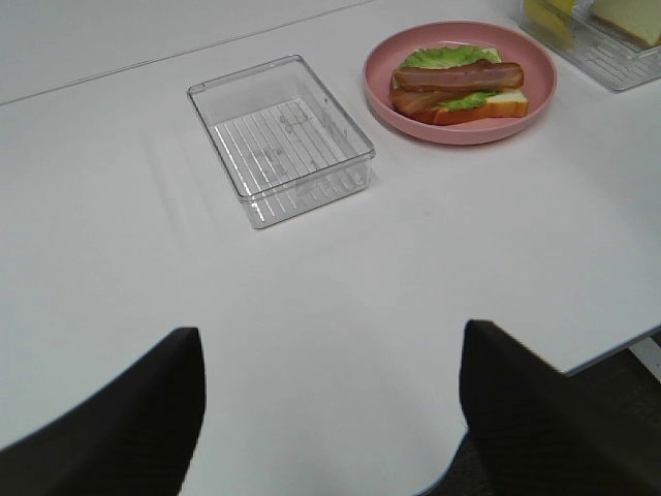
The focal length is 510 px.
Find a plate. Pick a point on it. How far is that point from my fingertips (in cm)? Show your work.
Where the fingertips would meet: at (328, 359), depth ≈ 12.1 cm
Plate: at (514, 47), depth ≈ 60.3 cm
Forward = object depth - fingertip depth = 60.3 - 12.1 = 48.2 cm
Right of the fingertips ≈ 21.9 cm
Down from the fingertips ≈ -24.1 cm
Straight-line distance = √(forward² + right² + down²) = √(48.2² + 21.9² + (-24.1)²) = 58.2 cm
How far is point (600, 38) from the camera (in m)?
0.560
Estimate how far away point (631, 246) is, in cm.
43.7
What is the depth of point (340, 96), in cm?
60.4
